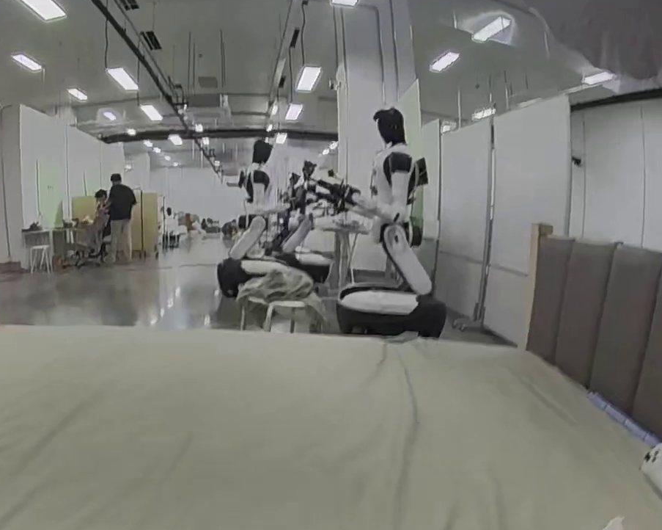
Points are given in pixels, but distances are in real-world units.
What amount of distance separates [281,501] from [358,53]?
219.36 inches

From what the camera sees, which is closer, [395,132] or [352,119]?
[395,132]

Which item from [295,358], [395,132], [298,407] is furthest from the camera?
[395,132]

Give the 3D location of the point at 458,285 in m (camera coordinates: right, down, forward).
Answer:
(1.178, 0.139, 3.837)

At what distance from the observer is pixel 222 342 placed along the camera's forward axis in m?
0.950

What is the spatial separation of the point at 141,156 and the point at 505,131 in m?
5.225

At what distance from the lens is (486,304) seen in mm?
3374

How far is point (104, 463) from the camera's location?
0.401m

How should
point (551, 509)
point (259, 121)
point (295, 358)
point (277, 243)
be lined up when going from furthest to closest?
point (259, 121)
point (277, 243)
point (295, 358)
point (551, 509)

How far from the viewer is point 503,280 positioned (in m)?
3.173

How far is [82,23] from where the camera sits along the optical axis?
14.816ft

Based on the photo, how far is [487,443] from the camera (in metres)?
0.594

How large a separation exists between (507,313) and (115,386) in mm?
2988

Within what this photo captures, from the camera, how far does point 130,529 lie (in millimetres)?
302

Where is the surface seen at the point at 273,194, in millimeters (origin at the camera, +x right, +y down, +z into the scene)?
(-515, -665, 3949)

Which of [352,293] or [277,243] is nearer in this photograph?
[352,293]

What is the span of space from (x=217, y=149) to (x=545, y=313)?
605.6cm

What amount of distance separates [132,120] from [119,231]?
2092 mm

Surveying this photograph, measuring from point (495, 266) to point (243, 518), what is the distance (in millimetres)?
3258

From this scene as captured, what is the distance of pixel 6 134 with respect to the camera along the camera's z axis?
479.8 cm

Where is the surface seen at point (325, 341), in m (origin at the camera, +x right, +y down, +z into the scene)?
(-0.011, 0.192, 1.057)

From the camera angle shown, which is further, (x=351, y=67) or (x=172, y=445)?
(x=351, y=67)

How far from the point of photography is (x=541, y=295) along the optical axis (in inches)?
45.93
